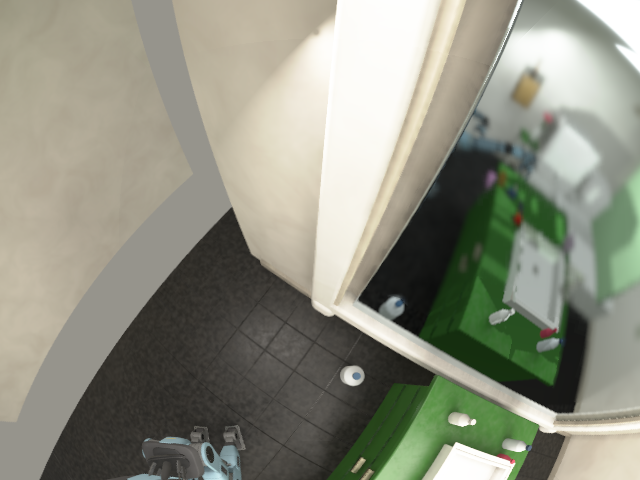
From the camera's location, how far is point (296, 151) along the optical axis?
87.5 cm

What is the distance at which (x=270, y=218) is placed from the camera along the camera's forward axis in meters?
1.465

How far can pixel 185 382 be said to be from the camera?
1760mm

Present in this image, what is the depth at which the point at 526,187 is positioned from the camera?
1.270 ft

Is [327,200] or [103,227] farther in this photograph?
[103,227]

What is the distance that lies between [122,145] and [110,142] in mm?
141

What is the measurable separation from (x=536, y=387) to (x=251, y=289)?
229.7cm

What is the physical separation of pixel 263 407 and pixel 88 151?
2.616 m

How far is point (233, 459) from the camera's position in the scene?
1.237 m

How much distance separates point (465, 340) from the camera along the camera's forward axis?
1.010 m

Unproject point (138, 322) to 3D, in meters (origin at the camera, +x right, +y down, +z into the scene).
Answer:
(-1.752, 0.797, 1.956)

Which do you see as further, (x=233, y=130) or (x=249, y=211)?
(x=249, y=211)

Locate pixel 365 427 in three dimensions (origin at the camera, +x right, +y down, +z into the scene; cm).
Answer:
(37.2, 153.5, 168.8)

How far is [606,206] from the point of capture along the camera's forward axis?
0.267 m

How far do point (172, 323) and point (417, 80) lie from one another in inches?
97.04

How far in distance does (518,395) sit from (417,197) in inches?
64.23

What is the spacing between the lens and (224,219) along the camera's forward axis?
2549mm

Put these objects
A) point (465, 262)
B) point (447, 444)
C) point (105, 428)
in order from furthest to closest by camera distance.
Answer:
1. point (105, 428)
2. point (447, 444)
3. point (465, 262)

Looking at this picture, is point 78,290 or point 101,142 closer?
point 101,142

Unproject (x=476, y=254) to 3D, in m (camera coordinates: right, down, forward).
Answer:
(0.427, 0.040, 0.610)

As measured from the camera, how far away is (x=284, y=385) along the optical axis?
1839 millimetres

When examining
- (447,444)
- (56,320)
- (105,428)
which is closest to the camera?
(447,444)

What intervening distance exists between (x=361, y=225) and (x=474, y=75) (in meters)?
0.495
